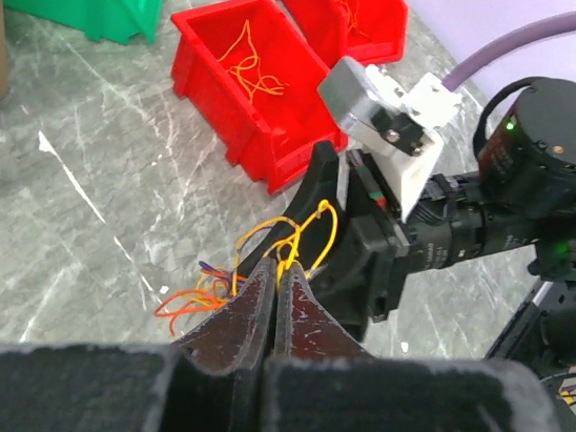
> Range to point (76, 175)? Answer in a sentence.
It's about 39.6 cm away.
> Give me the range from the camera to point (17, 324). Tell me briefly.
33.3 cm or so.
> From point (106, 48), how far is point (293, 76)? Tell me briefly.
About 19.3 cm.
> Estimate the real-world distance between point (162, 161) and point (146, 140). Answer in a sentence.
That's roughly 2.6 cm.
